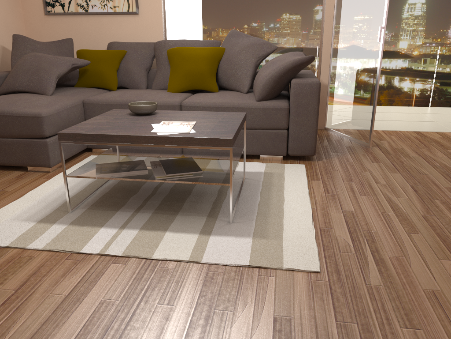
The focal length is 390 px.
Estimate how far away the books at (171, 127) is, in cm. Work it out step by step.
Endpoints: (151, 130), (195, 131)
Actual size ~ 28.9 cm
Apparent size = sqrt((195 - 151)**2 + (131 - 130)**2) = 44 px
Distance from the camera = focal length * actual size / apparent size = 390 * 28.9 / 44 = 256.2 cm
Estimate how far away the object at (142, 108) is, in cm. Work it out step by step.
Endpoints: (128, 108), (157, 108)
Actual size ~ 22.3 cm
Apparent size = 157 - 128 = 29 px
Distance from the camera = focal length * actual size / apparent size = 390 * 22.3 / 29 = 299.9 cm
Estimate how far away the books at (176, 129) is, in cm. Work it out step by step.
Endpoints: (150, 131), (194, 130)
Actual size ~ 28.3 cm
Apparent size = sqrt((194 - 150)**2 + (131 - 130)**2) = 44 px
Distance from the camera = focal length * actual size / apparent size = 390 * 28.3 / 44 = 250.8 cm
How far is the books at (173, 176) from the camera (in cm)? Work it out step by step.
Endpoints: (155, 177), (197, 175)
Actual size ~ 28.9 cm
Apparent size = sqrt((197 - 155)**2 + (177 - 175)**2) = 42 px
Distance from the camera = focal length * actual size / apparent size = 390 * 28.9 / 42 = 268.4 cm
